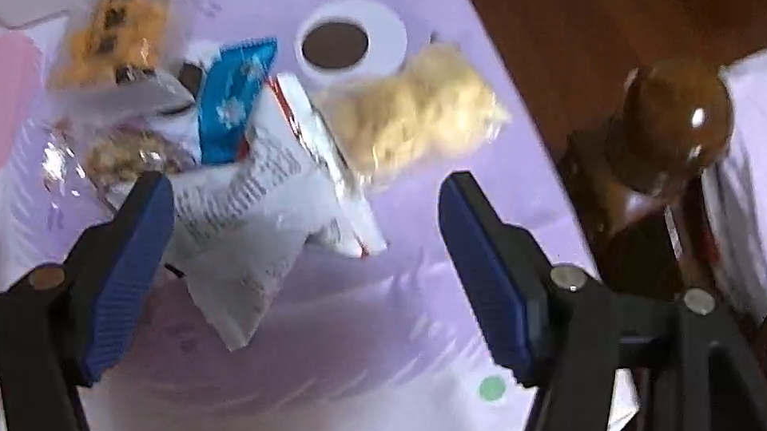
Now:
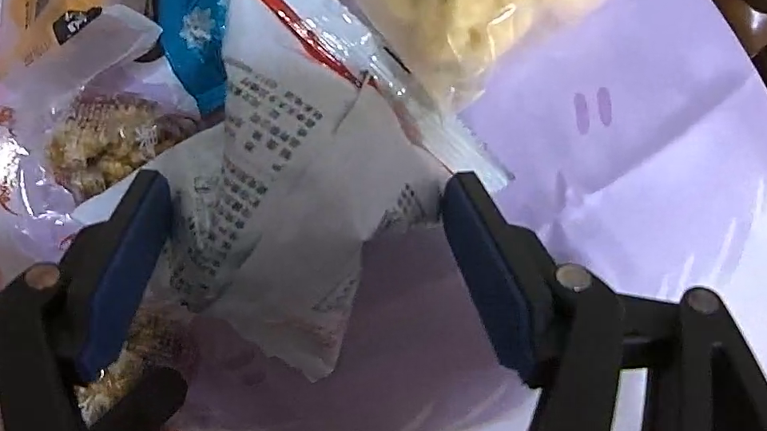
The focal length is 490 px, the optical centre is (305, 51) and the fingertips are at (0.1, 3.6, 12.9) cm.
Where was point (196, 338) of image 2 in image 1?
[150, 308]
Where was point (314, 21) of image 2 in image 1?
[303, 123]
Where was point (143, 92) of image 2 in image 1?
[163, 132]
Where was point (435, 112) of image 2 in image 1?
[356, 192]
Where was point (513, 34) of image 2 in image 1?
[409, 157]
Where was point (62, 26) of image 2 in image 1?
[122, 72]
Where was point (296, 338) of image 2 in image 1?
[233, 312]
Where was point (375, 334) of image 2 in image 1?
[283, 325]
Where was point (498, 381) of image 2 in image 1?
[363, 368]
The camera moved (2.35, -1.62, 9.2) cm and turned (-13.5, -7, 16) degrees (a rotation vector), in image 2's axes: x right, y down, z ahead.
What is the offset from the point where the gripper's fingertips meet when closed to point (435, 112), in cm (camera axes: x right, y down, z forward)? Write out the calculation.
Same point in image 1: (356, 192)
Lens distortion: too large to triangulate
Depth ≈ 12.3 cm
Right of the camera ≈ 3.4 cm
Down from the camera ≈ 1.6 cm
Offset = (right, down, depth) − fingertips = (3.4, 1.6, 12.3) − (0.1, 3.6, 12.9) = (3.3, -2.0, -0.6) cm
Between the fingers? no
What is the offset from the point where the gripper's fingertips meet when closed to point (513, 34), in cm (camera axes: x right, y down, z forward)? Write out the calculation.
Same point in image 1: (409, 157)
Lens distortion: too large to triangulate
Depth ≈ 11.5 cm
Right of the camera ≈ 5.2 cm
Down from the camera ≈ -0.4 cm
Offset = (right, down, depth) − fingertips = (5.2, -0.4, 11.5) − (0.1, 3.6, 12.9) = (5.1, -4.0, -1.4) cm
Between the fingers? no
